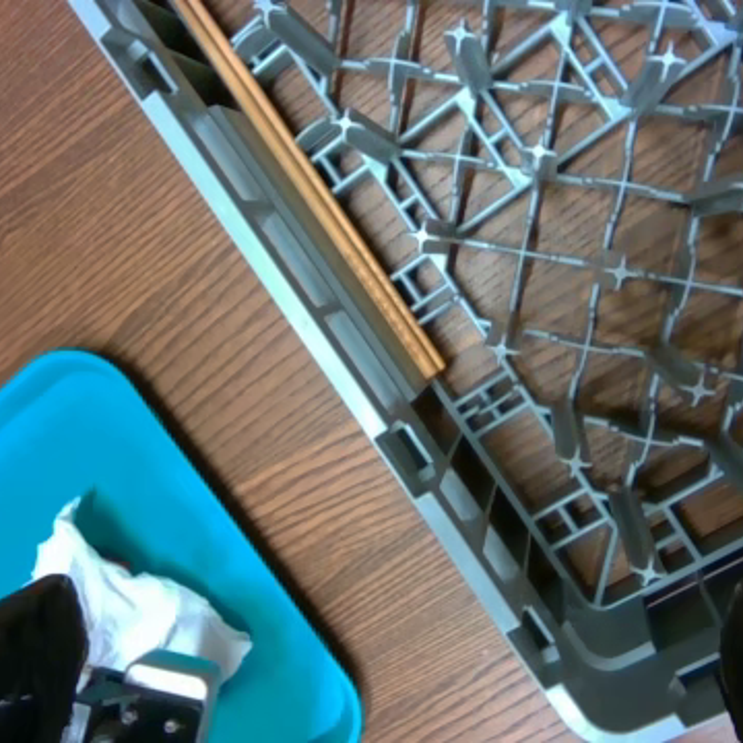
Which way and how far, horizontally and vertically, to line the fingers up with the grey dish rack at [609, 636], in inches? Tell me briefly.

Shift it 3.9 inches right and 7.0 inches down.

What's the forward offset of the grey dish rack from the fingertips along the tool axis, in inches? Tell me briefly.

Approx. 6.5 inches.

